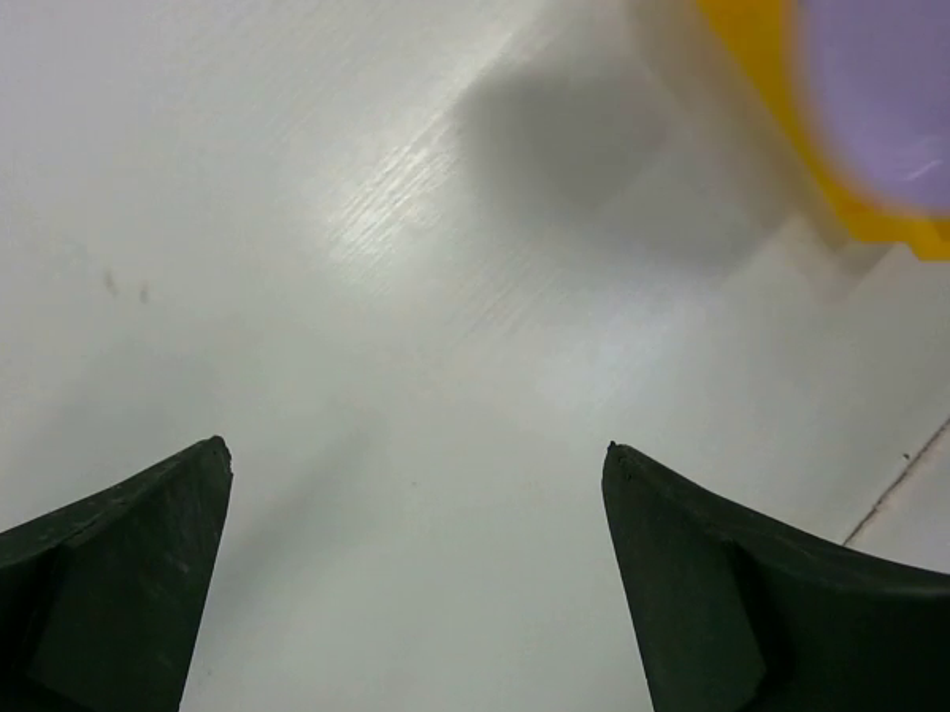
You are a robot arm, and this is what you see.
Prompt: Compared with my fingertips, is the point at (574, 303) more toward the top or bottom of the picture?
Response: top

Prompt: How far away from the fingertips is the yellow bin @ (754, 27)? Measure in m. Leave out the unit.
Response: 0.345

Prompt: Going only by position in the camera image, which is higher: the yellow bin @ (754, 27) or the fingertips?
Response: the yellow bin @ (754, 27)

